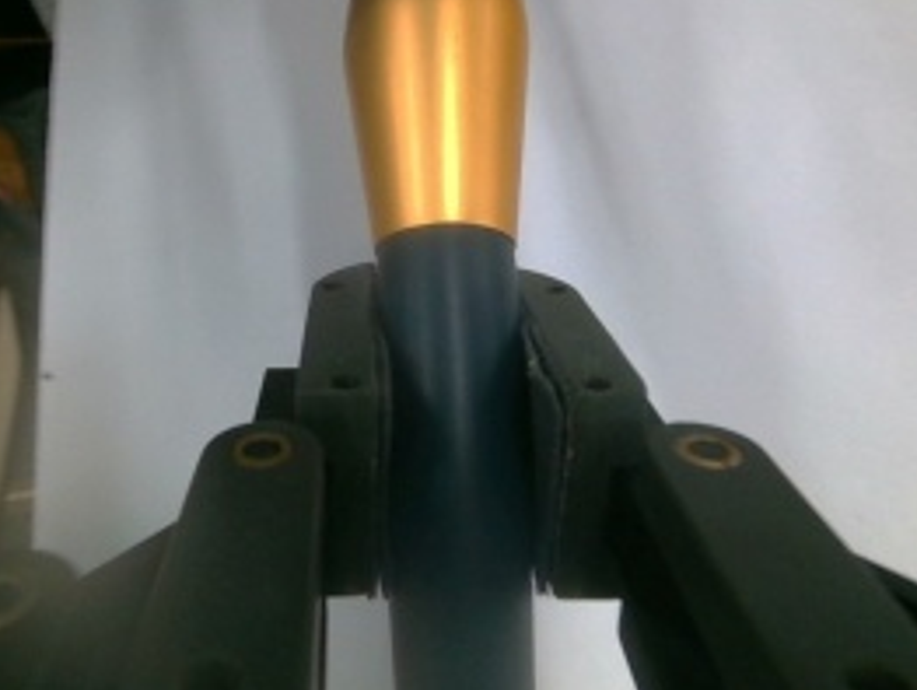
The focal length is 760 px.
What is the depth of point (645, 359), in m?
0.170
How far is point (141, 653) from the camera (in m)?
0.047
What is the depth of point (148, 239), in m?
0.195
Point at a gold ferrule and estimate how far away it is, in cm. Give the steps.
Pixel: (439, 75)
Edges: (348, 57), (526, 57)
Apparent size = 526 - 348 = 178 px
Real size ≈ 1.9 cm
Distance = focal length × real size / apparent size = 760 × 1.9 / 178 = 8.1 cm
